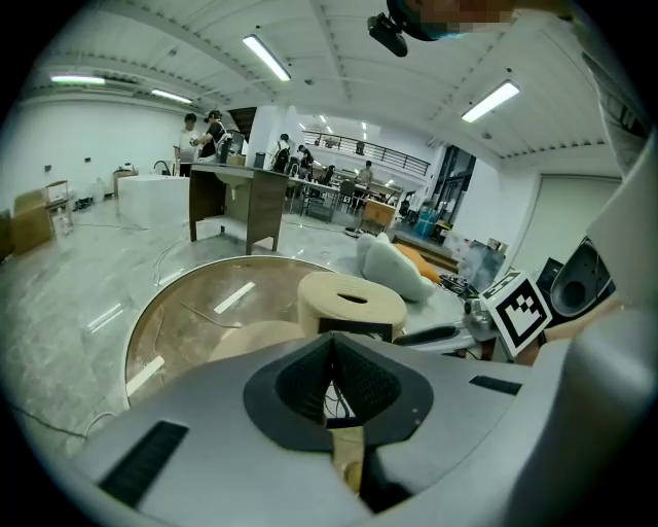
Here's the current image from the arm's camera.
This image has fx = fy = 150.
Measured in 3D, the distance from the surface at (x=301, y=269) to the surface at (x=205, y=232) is 1.750m.
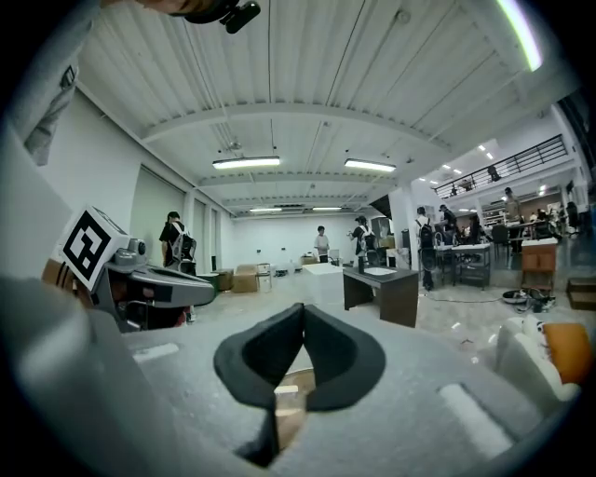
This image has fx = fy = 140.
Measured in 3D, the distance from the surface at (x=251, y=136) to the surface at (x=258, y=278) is 3.512m.
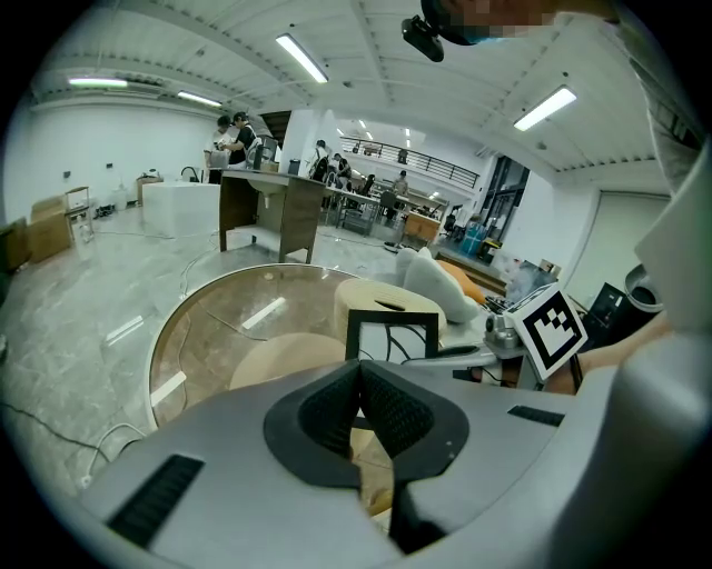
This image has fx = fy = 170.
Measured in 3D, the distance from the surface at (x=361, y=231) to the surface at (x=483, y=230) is 3.801m.
